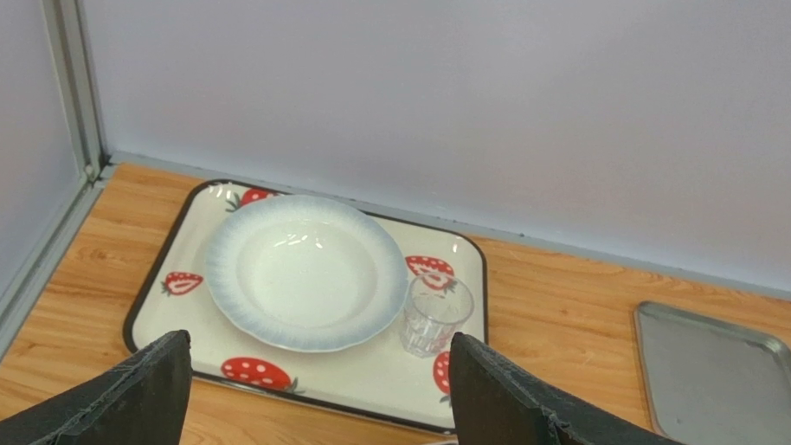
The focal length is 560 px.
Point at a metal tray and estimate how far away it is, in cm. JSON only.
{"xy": [731, 404], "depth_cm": 59.6}
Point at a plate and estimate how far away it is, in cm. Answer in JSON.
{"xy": [304, 259], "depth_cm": 61.4}
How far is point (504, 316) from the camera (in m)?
0.630
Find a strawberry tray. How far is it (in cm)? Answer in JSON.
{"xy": [366, 380], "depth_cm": 54.4}
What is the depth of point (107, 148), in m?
0.723
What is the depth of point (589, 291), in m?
0.675
